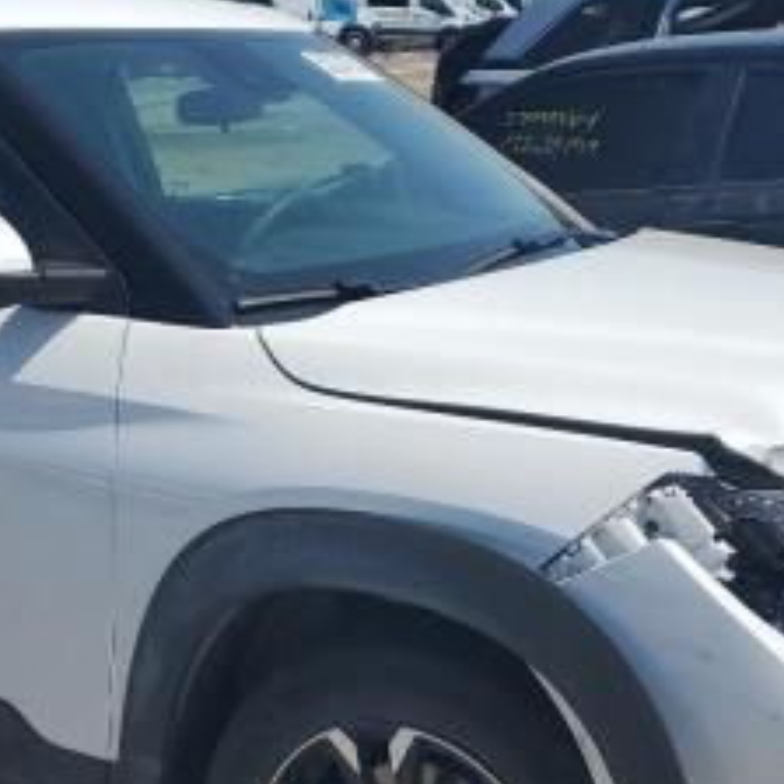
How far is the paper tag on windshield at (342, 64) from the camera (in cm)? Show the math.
Endpoints: (306, 49), (377, 82)
Real span ≈ 18.0 cm
Apparent span = √((377 - 306)² + (82 - 49)²) = 78 px
Focal length ≈ 1830 px
Depth = focal length × real span / apparent span = 1830 × 18.0 / 78 = 422.3 cm
